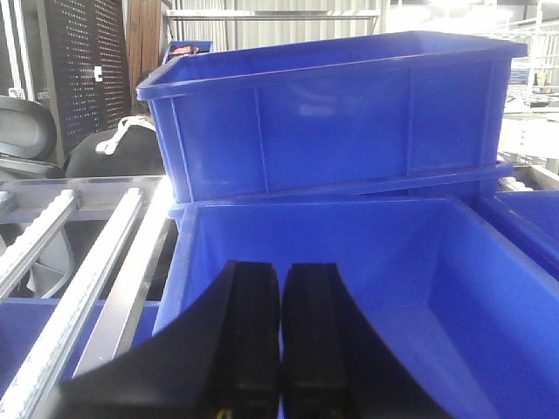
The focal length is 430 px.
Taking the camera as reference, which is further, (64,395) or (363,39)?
(363,39)

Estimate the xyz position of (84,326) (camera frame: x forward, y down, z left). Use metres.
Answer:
(0.633, 0.200, 0.266)

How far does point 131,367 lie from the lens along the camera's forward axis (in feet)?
0.233

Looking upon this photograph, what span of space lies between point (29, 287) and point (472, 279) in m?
1.233

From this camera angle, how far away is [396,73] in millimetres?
511

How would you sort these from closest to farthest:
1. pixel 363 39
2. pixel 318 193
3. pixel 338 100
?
pixel 338 100, pixel 318 193, pixel 363 39

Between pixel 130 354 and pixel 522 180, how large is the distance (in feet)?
3.910

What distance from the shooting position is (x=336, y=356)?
8.0 cm

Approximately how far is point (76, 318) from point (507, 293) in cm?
55.0

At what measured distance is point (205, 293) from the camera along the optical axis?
0.344 ft

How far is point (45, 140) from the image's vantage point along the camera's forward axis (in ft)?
3.361

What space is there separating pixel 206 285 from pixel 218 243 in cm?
5.7

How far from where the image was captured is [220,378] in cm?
7.2

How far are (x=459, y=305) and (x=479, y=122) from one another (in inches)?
9.04

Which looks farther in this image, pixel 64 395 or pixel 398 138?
pixel 398 138

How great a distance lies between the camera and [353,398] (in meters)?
0.069

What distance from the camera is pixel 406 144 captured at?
0.554m

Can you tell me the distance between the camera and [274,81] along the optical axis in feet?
1.651

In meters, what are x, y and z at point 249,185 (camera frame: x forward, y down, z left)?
(0.559, -0.006, 0.023)

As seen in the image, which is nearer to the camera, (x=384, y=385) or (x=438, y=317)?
(x=384, y=385)

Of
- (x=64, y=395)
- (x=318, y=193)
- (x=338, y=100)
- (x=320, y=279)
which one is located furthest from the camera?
(x=318, y=193)

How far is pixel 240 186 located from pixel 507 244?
0.310 m

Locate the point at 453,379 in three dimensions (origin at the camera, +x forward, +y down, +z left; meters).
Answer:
(0.491, 0.215, -0.211)
